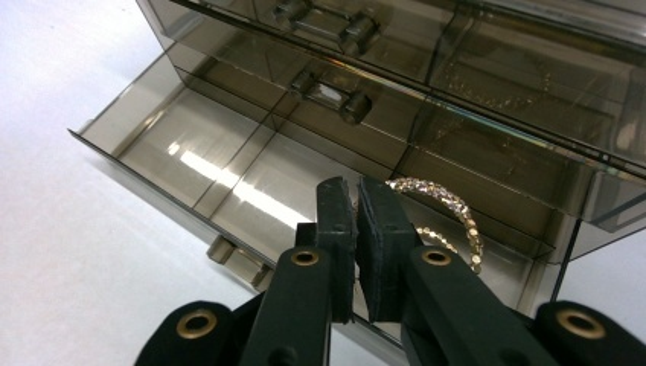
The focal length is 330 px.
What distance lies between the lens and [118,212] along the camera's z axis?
0.576 feet

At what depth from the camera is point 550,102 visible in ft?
0.301

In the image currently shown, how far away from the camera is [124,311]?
0.496 ft

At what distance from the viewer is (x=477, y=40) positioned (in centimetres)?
8.9

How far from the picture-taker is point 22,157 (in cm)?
19.7

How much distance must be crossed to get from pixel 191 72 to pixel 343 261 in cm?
16.5

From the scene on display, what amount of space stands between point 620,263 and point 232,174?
0.191 meters

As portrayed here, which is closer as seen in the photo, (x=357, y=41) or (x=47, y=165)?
(x=357, y=41)

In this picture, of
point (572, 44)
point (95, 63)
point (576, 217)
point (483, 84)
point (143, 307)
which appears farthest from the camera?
point (95, 63)

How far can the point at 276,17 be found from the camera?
109 millimetres

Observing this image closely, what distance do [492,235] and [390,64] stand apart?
94mm

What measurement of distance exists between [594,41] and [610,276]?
0.398 ft

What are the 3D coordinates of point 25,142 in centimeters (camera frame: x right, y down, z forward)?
(-18.3, -2.5, 20.3)

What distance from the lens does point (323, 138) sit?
0.557 ft

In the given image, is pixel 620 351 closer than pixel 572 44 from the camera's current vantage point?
Yes

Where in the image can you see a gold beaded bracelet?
(451, 203)

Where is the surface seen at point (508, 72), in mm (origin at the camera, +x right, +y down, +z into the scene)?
(52, -31, 92)

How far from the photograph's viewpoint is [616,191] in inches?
4.03
